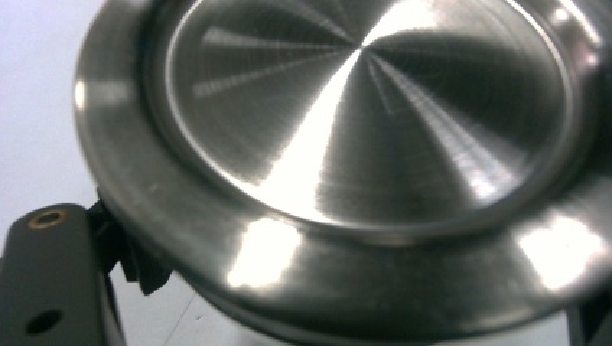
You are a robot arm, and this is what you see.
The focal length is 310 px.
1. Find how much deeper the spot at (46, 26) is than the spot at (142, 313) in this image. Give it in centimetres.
Approximately 9.8 cm.
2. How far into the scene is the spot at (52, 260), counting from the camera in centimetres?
Approximately 5.8 cm.
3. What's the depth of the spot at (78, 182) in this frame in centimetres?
Approximately 19.8 cm.
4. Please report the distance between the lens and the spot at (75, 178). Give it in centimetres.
Approximately 19.9 cm.
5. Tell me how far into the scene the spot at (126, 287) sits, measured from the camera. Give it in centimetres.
Approximately 17.0 cm.
